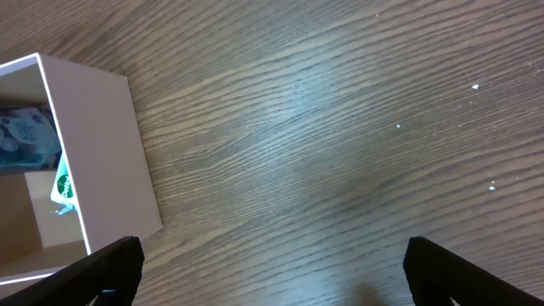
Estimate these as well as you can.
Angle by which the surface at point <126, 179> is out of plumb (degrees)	2
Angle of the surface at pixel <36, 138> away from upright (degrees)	0
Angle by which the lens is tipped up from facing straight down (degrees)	12
